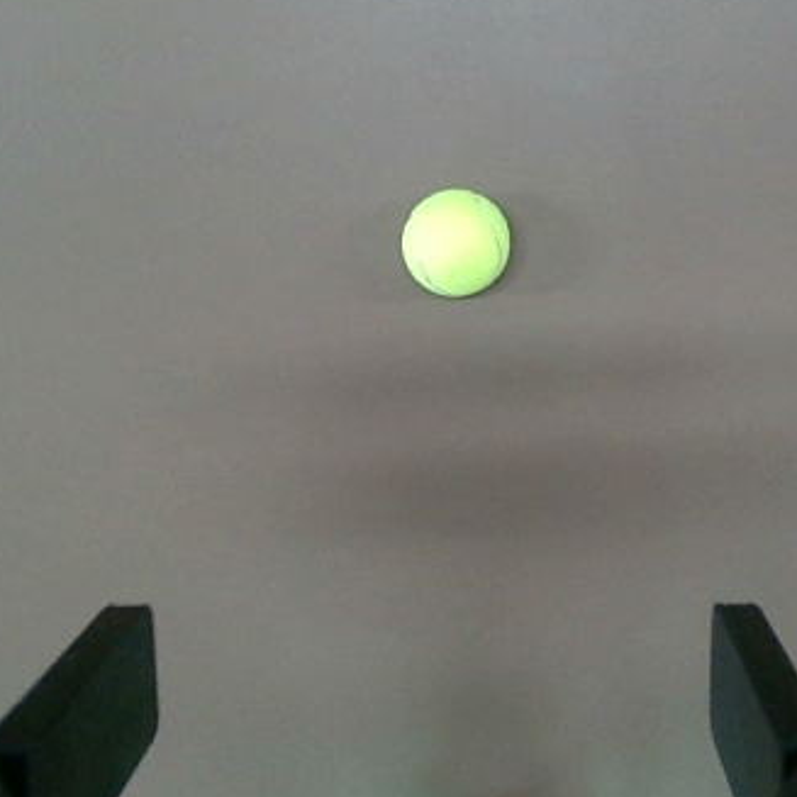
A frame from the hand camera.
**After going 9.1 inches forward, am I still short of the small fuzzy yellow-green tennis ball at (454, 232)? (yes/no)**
Yes.

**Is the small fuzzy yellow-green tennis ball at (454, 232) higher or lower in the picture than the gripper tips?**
Higher.

